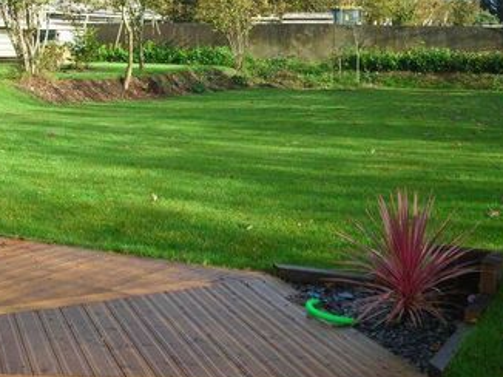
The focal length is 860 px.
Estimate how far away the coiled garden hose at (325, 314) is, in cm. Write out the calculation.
Endpoints: (306, 300), (352, 325)
Real size ≈ 29.3 cm
Size in pixels = sqrt((352 - 306)^2 + (325 - 300)^2) = 52 px
Depth = focal length * real size / size in pixels = 860 * 29.3 / 52 = 484.6 cm
